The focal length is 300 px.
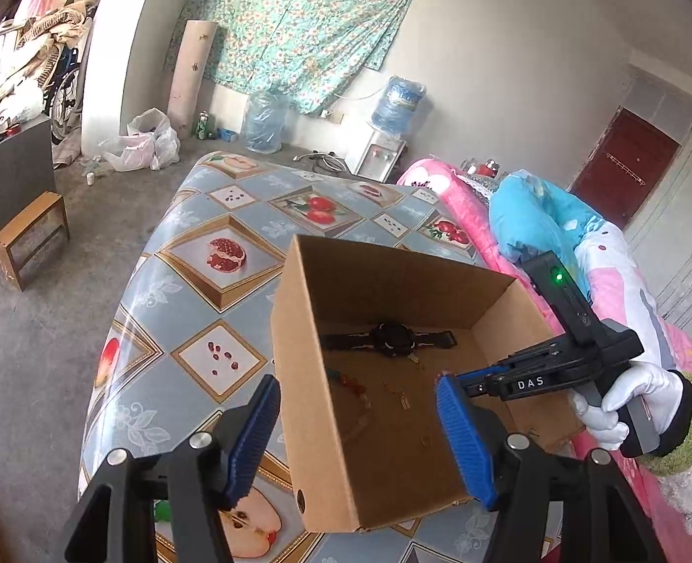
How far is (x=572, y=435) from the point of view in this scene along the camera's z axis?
0.240 metres

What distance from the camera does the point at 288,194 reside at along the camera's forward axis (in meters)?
0.529

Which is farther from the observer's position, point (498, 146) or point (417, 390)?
point (498, 146)

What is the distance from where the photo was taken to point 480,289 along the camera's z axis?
36.7cm

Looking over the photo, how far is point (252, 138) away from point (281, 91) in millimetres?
377

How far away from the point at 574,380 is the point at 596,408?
0.054 metres

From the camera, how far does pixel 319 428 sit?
16.3 cm

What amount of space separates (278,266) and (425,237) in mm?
331

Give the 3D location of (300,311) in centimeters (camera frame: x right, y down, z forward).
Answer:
(-3.2, 2.2, 21.6)

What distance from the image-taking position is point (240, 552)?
0.149 m

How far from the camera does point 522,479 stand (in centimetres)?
5.6

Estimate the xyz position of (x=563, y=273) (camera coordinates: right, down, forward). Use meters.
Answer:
(0.167, -0.010, 0.190)

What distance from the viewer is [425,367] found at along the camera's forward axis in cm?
35.0

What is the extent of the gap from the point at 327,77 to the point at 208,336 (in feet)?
6.482

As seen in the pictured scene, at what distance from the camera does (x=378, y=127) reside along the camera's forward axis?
1.826 metres

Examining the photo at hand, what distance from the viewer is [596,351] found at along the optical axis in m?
0.168

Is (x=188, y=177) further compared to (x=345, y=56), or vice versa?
(x=345, y=56)

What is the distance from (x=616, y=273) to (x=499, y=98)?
2030 mm

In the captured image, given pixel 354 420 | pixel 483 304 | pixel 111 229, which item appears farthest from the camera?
pixel 111 229

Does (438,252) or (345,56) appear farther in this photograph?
(345,56)

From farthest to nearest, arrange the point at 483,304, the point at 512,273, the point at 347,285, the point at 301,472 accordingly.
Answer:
1. the point at 512,273
2. the point at 483,304
3. the point at 347,285
4. the point at 301,472

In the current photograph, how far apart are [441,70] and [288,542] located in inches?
94.22

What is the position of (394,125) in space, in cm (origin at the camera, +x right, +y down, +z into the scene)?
(31.0, -104.3, 182.3)
